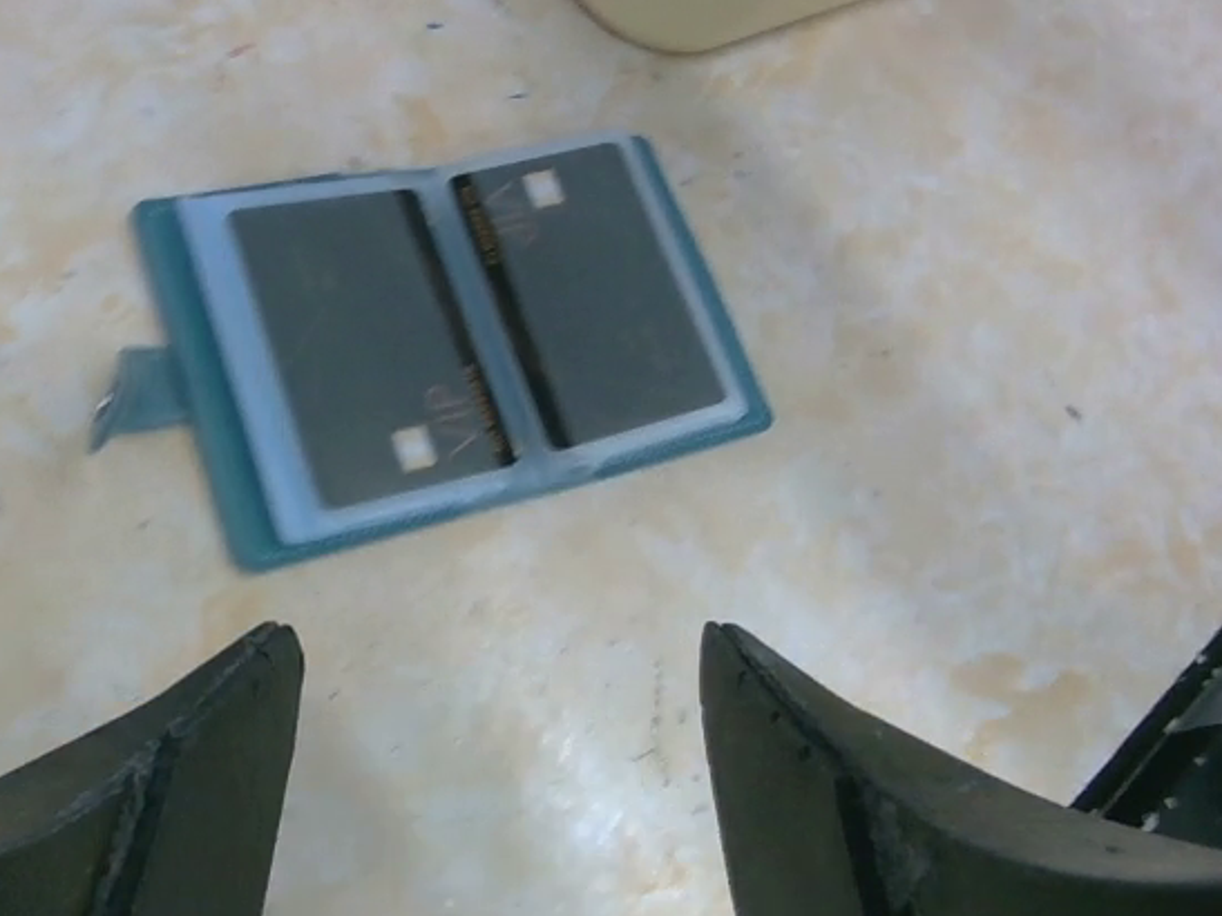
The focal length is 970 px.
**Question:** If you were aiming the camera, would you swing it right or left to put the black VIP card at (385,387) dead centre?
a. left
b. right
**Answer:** a

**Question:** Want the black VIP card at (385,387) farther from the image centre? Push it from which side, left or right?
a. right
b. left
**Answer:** a

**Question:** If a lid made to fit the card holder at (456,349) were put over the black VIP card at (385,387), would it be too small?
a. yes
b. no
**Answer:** b

